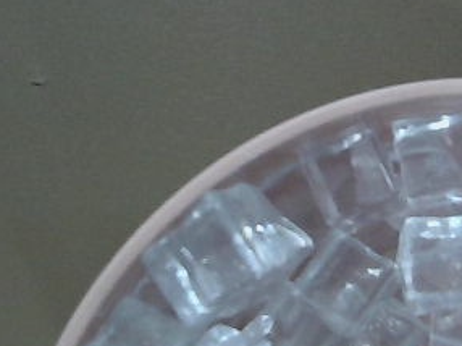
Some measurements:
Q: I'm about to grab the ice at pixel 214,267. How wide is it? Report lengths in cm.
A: Around 3.4cm.
